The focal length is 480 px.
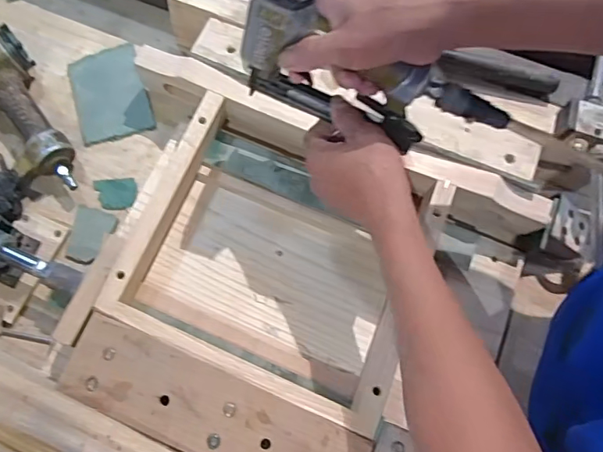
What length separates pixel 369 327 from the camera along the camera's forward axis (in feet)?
1.727

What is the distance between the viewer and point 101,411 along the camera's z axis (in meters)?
0.412

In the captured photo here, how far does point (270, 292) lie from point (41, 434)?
0.257 meters

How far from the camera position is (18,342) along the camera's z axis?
0.488m

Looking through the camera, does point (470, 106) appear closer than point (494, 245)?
Yes

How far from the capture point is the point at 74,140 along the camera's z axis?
57.5cm

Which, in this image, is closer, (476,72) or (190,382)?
(190,382)

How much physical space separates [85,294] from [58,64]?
343 mm

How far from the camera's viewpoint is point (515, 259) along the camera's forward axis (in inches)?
22.64

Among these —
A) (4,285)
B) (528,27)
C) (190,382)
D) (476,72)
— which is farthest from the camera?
(476,72)

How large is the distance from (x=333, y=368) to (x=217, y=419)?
0.136 m

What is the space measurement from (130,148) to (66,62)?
0.516ft

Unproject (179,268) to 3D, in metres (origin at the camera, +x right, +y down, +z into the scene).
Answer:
(-0.137, 0.047, 0.524)

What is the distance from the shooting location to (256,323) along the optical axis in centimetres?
51.4

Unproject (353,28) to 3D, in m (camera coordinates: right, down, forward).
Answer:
(0.039, -0.156, 0.392)

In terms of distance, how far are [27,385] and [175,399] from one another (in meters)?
0.133

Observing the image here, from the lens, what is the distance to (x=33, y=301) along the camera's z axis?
1.656 ft

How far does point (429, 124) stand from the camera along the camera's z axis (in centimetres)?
56.1

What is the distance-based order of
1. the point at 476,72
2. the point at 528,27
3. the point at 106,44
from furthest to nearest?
the point at 106,44 > the point at 476,72 > the point at 528,27

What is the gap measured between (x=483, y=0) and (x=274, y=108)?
0.767ft

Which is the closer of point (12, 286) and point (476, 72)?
point (12, 286)

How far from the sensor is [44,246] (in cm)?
51.6

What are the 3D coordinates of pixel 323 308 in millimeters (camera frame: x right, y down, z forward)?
(22, 90, 528)
